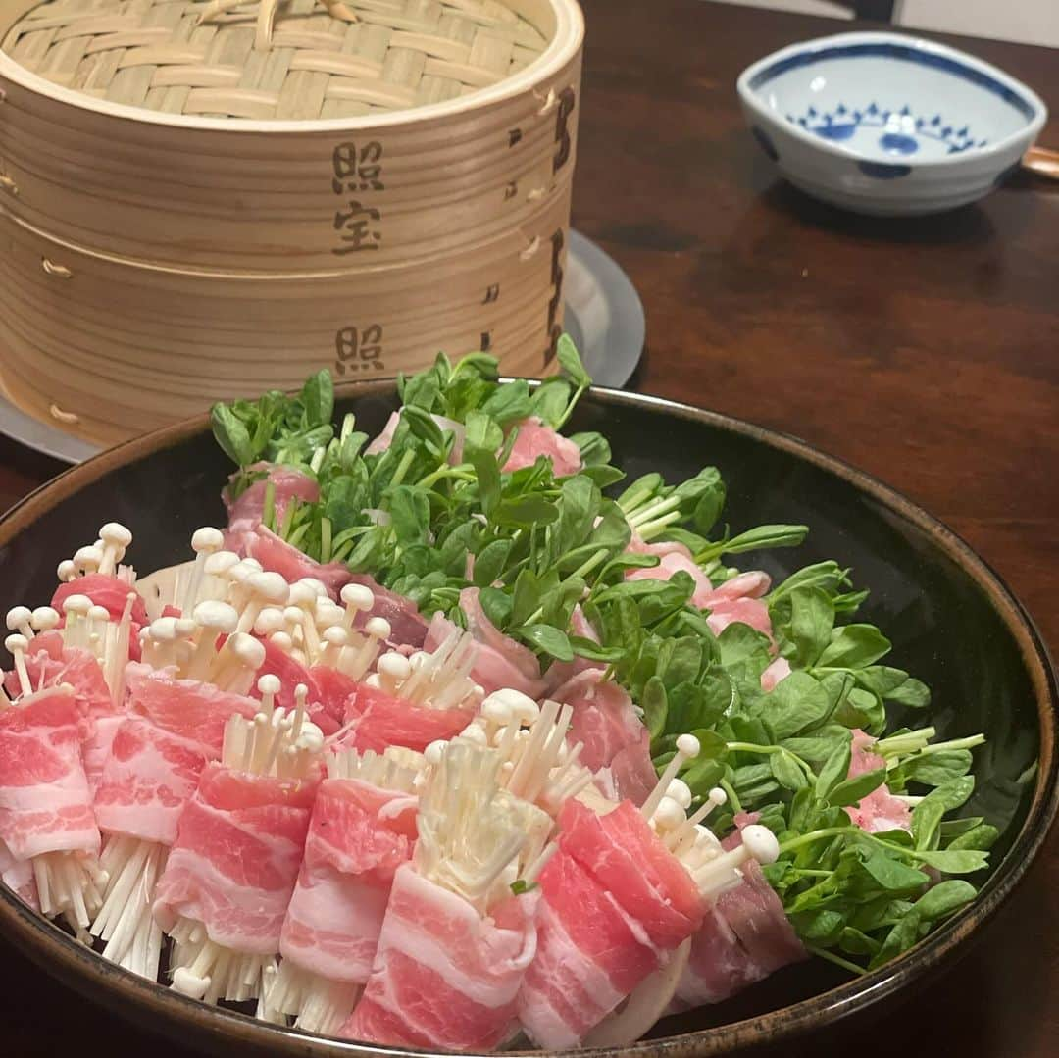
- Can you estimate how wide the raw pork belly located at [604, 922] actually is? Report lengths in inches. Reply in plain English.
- Side to side, the width of the raw pork belly located at [604, 922] is about 1.3 in.
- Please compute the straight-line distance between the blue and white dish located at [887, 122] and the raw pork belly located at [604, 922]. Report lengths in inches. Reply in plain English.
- The actual distance between the blue and white dish located at [887, 122] and the raw pork belly located at [604, 922] is close to 21.0 in.
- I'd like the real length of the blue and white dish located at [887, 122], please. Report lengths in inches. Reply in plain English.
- At its longest, the blue and white dish located at [887, 122] measures roughly 5.0 in.
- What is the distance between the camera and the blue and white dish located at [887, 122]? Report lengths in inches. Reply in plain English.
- From the viewpoint of this photo, the blue and white dish located at [887, 122] is 36.7 in away.
